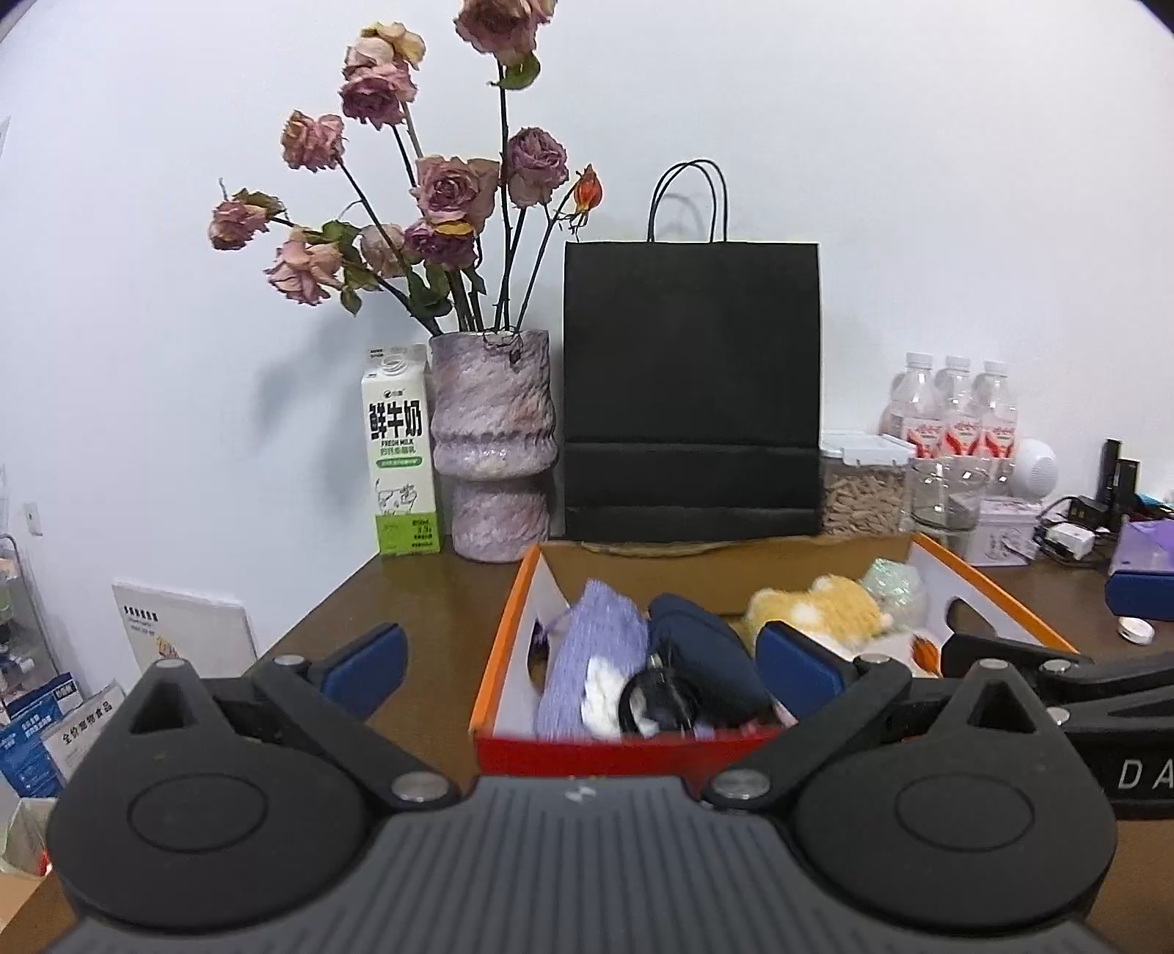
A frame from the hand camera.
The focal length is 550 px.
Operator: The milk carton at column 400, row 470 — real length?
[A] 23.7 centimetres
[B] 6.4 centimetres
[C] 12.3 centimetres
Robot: A
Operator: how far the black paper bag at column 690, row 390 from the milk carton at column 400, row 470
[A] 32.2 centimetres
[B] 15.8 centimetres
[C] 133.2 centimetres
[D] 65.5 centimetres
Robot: A
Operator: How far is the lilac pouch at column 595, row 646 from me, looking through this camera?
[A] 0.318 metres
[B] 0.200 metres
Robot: A
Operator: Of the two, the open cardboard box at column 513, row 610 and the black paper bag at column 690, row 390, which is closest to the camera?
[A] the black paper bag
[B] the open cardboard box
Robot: B
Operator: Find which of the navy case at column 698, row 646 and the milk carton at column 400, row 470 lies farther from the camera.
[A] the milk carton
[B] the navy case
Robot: A
